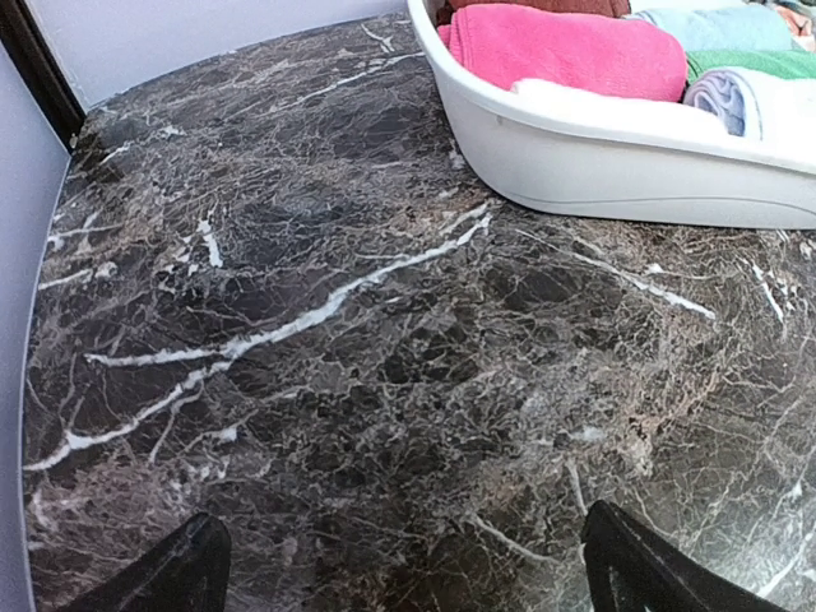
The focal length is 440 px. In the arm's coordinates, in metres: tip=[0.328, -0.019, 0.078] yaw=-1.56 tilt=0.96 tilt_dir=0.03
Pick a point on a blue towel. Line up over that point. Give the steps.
Blue towel: pixel (715, 31)
Going straight down, the gripper lands at: (412, 540)
Gap right in the picture ≈ 0.253 m
Gap up in the picture ≈ 0.307 m
Picture right, in the arm's axes = (cos(yaw), sin(yaw)) = (cos(-1.56), sin(-1.56)) = (0.011, -1.000)
Picture up, in the arm's axes = (-sin(yaw), cos(yaw)) = (1.000, 0.011)
Move = gap right × picture right + gap up × picture up = 0.253 × (0.011, -1.000) + 0.307 × (1.000, 0.011) = (0.310, -0.250) m
New position = tip + move = (0.328, -0.019) + (0.310, -0.250) = (0.638, -0.269) m
Distance to move = √(0.310² + (-0.250)²) = 0.398 m
Lined up before moving (within 0.02 m)? 0.398 ≥ 0.02, so no
